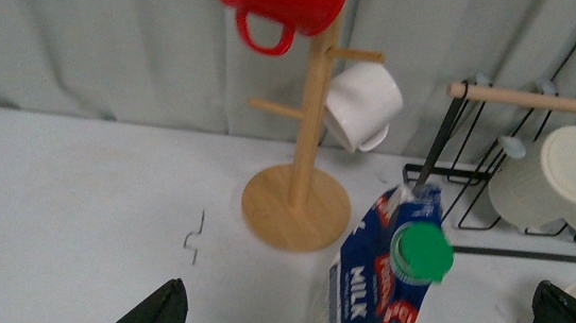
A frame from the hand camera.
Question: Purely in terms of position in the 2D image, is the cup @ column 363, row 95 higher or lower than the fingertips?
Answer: higher

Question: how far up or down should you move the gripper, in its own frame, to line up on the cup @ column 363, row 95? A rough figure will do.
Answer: 5 cm down

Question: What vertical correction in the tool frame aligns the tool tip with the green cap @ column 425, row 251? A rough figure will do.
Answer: 6 cm down

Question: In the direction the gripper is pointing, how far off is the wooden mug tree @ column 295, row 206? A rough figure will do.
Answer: 33 cm

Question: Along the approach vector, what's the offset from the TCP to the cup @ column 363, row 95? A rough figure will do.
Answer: 31 cm

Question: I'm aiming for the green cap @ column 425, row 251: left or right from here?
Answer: right

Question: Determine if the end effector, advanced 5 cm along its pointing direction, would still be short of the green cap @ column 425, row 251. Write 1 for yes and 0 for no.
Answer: 1

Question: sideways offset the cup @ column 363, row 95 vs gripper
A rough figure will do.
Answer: 4 cm to the right

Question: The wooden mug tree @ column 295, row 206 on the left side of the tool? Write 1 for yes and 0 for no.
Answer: 1

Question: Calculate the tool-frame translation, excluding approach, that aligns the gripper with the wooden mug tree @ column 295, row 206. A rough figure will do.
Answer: 3 cm to the left and 18 cm down

